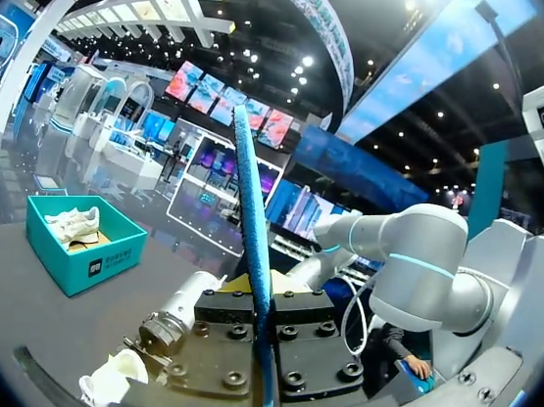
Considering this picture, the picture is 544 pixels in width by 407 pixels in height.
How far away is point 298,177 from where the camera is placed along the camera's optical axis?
8.174 ft

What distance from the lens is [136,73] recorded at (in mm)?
4001

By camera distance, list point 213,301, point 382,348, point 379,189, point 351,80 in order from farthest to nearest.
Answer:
point 351,80 > point 379,189 > point 382,348 > point 213,301

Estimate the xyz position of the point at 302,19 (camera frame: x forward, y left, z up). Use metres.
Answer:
(2.951, -0.618, 3.764)

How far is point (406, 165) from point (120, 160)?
27.429ft

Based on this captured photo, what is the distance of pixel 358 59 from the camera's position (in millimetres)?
3380

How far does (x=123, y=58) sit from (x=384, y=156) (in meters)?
11.13

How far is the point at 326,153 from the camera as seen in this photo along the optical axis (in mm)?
2261

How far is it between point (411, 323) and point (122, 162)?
560.0 cm

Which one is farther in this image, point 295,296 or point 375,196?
point 375,196

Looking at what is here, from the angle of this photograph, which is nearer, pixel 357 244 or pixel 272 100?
pixel 357 244

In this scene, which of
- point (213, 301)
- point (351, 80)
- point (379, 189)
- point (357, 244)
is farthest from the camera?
point (351, 80)

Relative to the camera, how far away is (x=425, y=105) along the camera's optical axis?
3305mm

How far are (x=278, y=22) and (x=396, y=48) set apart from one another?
2.56m

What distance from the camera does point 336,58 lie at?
124.11 inches

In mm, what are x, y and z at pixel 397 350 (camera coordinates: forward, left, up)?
(759, -678, -814)

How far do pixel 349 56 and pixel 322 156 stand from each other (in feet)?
9.24

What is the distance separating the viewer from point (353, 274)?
2.32 meters

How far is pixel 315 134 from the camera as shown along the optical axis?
225.1 centimetres

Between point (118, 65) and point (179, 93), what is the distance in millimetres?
3941

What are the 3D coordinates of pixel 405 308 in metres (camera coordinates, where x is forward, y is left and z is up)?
(0.196, -0.166, -0.134)

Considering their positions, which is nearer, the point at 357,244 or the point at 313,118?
the point at 357,244

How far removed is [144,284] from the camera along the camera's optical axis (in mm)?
569
